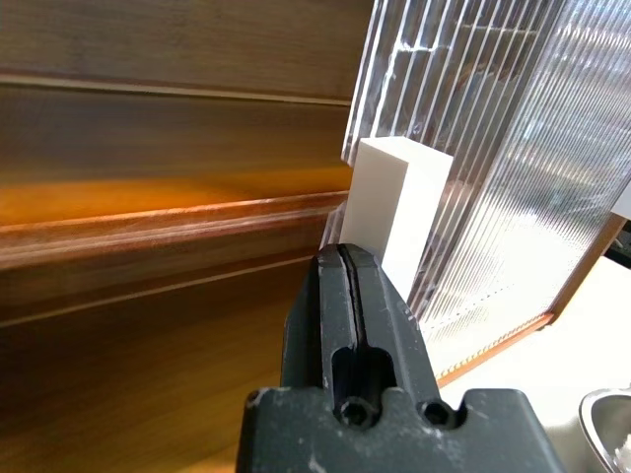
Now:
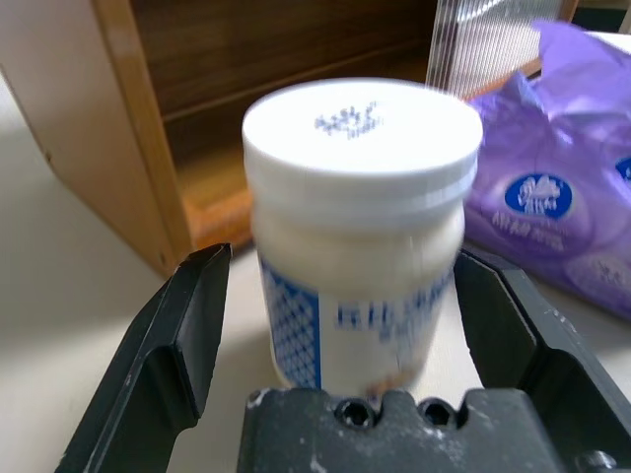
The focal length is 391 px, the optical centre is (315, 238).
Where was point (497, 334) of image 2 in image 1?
on the gripper
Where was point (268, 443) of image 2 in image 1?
on the gripper
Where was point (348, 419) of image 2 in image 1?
on the gripper
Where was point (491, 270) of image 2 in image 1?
on the gripper
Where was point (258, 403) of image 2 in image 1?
on the gripper
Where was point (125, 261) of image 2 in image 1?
out of view
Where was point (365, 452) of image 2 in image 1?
on the gripper
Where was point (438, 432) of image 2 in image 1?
on the gripper
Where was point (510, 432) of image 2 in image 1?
on the gripper
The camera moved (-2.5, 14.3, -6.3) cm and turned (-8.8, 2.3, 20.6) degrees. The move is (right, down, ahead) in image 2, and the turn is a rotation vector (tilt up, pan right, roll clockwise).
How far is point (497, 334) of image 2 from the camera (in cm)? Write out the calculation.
Same point in image 1: it moves with the camera, so can't triangulate
Depth by eye ~ 8.2 cm
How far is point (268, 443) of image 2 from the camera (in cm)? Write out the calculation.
Same point in image 1: it moves with the camera, so can't triangulate
Depth by eye ~ 5.6 cm
